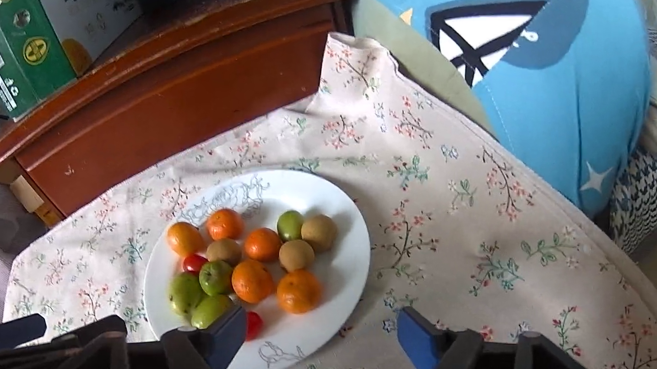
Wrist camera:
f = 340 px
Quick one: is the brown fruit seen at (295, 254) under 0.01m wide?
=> No
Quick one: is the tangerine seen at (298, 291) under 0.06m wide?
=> Yes
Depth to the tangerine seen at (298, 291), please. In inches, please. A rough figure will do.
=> The camera is 9in from the tangerine seen at (298, 291).
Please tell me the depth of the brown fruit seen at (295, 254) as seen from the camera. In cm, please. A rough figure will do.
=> The depth is 25cm.
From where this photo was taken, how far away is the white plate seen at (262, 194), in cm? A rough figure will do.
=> 33cm from the camera.
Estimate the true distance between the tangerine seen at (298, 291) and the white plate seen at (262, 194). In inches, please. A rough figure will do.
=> Best guess: 5in.
